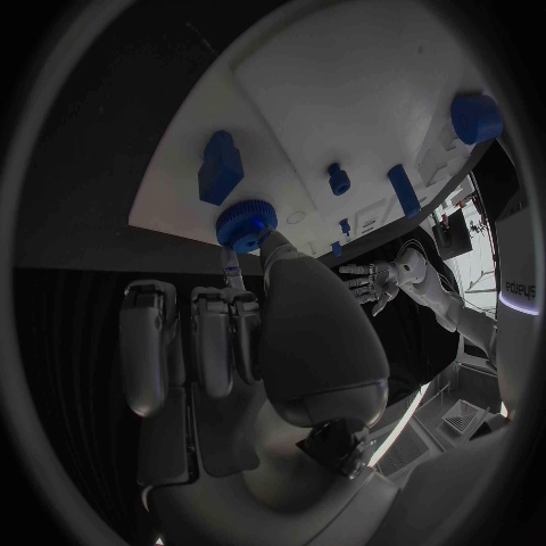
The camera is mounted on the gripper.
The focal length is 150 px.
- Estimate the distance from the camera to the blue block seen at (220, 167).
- approx. 6 centimetres
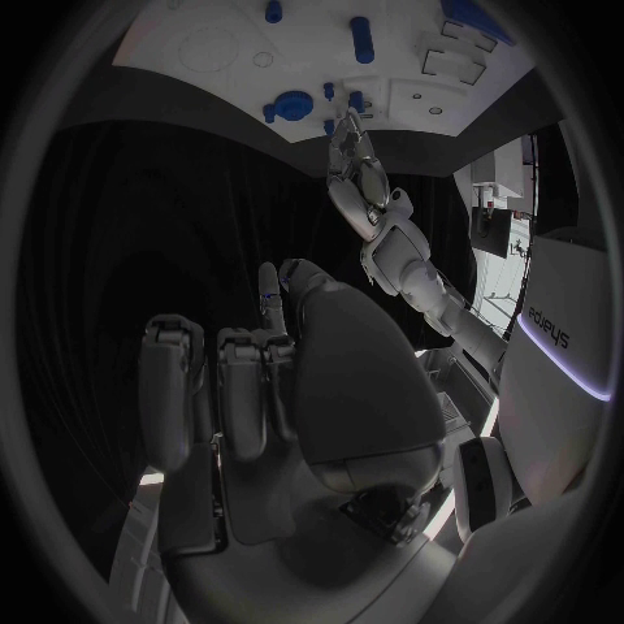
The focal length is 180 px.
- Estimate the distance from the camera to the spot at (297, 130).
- approx. 30 centimetres
